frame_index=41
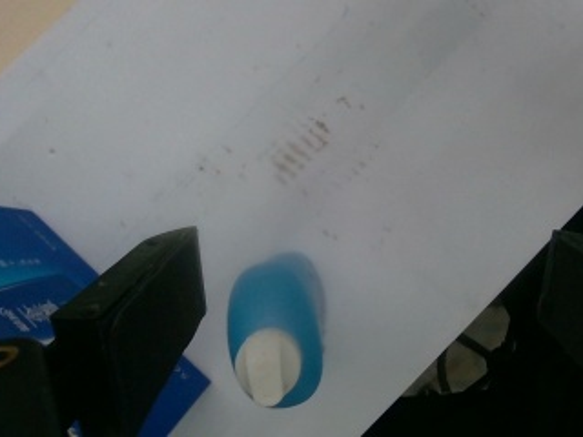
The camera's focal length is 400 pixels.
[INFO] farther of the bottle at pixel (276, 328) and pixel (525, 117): Pixel (525, 117).
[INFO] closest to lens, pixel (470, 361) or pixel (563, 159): Pixel (563, 159).
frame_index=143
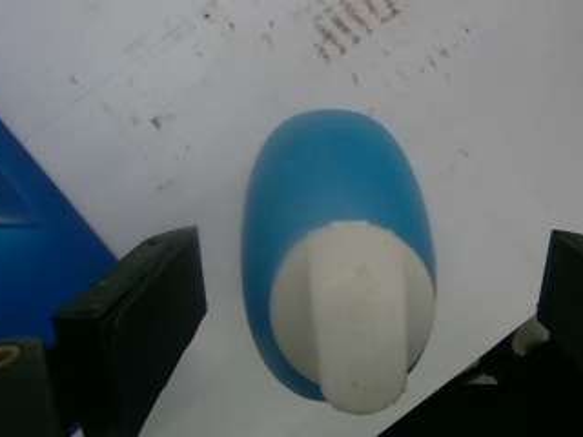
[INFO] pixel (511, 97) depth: 257 mm.
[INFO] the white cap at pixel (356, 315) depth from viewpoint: 69 mm.
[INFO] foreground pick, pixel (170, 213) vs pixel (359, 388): Pixel (359, 388).
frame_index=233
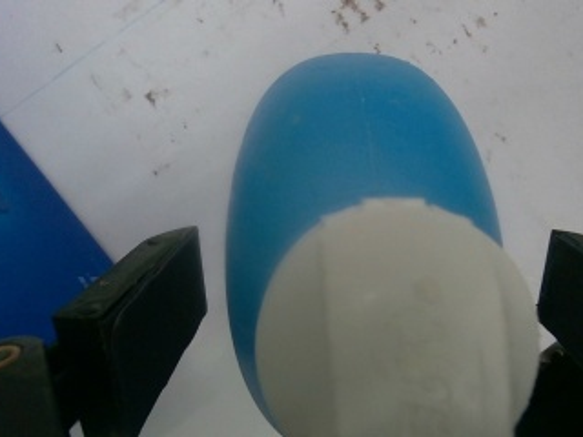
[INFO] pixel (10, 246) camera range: 177 mm.
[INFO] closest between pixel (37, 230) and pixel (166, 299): Pixel (166, 299).
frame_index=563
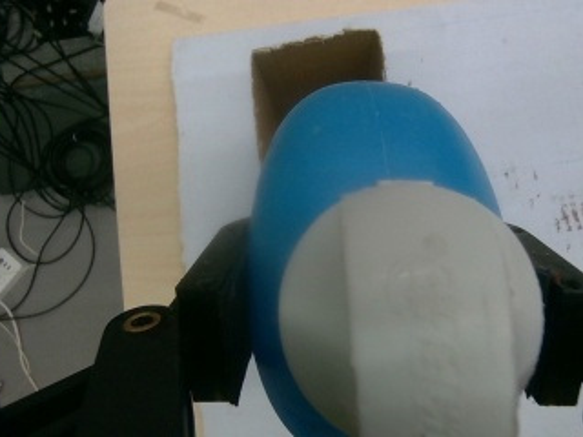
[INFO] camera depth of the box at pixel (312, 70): 329 mm.
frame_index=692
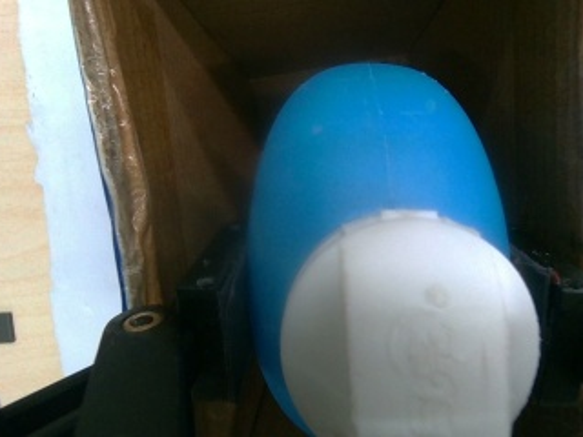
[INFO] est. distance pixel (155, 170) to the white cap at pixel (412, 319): 67 mm.
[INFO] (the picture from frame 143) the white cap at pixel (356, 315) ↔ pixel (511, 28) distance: 275 mm.
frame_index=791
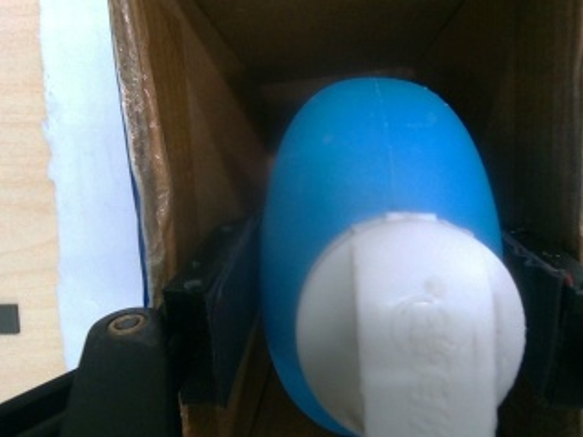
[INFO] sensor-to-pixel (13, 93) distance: 274 mm.
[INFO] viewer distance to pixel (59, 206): 270 mm.
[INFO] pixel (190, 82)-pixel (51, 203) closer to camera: Pixel (190, 82).
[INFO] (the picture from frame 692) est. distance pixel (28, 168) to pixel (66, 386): 247 mm.
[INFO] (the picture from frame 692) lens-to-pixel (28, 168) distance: 270 mm.
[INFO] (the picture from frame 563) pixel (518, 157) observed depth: 417 mm.
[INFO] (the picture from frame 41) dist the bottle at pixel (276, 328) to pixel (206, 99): 272 mm.
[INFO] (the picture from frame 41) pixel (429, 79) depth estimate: 383 mm.
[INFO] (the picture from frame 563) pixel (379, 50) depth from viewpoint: 289 mm.
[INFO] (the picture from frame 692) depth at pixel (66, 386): 69 mm.
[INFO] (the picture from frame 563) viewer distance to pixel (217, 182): 468 mm.
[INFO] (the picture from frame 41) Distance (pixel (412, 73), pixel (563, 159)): 173 mm.
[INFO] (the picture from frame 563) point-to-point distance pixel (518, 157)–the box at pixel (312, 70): 257 mm.
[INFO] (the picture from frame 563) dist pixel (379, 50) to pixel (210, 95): 250 mm.
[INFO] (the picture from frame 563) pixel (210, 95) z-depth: 480 mm.
